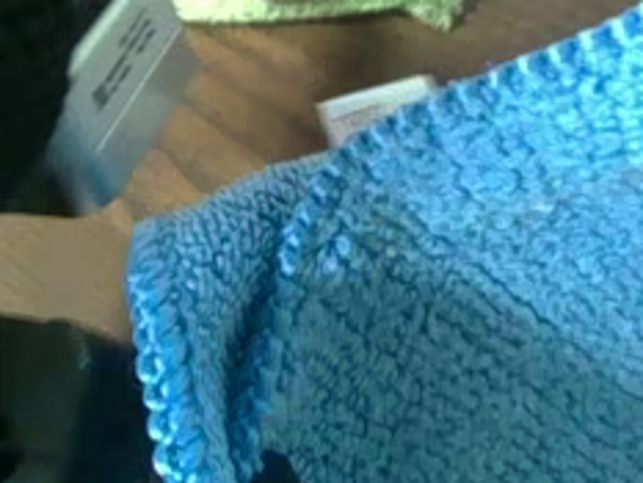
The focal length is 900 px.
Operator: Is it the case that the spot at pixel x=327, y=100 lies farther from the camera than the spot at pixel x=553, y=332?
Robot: Yes
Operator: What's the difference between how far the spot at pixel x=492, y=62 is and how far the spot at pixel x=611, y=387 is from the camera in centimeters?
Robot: 9.7
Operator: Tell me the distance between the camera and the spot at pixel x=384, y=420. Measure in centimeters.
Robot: 12.2
